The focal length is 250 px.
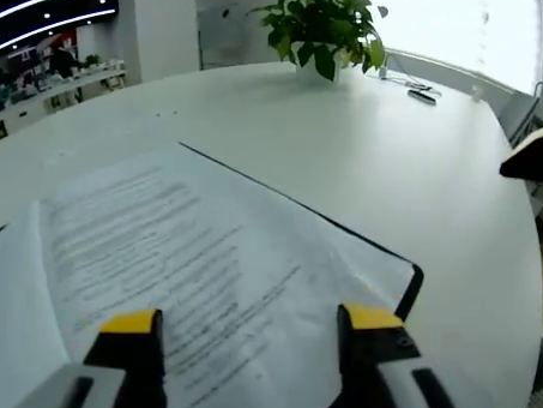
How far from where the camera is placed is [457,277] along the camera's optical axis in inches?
5.75

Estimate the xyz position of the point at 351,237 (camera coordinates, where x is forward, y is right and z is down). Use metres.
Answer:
(0.167, 0.055, 0.023)

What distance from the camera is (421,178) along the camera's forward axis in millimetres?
257

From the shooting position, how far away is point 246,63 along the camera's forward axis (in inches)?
108.31

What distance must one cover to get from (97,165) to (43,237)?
0.152 m

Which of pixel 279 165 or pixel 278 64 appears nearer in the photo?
pixel 279 165

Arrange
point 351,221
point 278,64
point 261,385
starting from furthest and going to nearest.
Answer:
1. point 278,64
2. point 351,221
3. point 261,385

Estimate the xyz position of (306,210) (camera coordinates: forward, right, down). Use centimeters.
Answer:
(18.8, 2.6, 0.5)

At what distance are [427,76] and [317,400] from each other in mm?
2288

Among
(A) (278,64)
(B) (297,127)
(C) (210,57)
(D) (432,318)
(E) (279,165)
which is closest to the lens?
(D) (432,318)

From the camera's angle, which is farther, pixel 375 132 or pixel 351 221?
pixel 375 132

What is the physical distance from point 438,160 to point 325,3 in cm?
57.7

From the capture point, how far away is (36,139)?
0.393 metres

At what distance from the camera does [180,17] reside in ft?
6.814

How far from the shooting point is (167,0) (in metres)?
1.850

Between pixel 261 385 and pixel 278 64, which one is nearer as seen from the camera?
pixel 261 385

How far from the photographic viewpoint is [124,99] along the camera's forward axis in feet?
1.983

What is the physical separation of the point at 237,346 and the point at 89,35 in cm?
714.1

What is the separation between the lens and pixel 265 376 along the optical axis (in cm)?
9.4

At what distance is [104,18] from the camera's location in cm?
392.6

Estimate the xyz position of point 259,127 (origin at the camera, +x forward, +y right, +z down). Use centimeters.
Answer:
(35.9, -1.7, -11.2)

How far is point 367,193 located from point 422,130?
0.951 feet

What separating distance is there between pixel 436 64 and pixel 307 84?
1701mm
